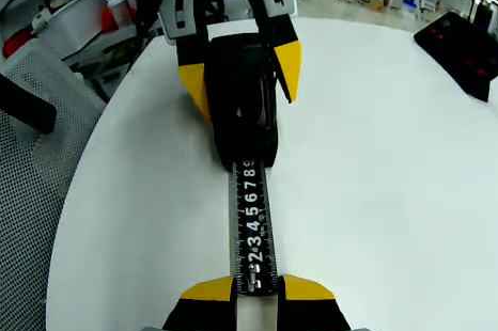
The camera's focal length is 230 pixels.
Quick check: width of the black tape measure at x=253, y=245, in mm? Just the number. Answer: 23
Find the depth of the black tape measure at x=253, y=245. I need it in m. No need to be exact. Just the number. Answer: 0.13
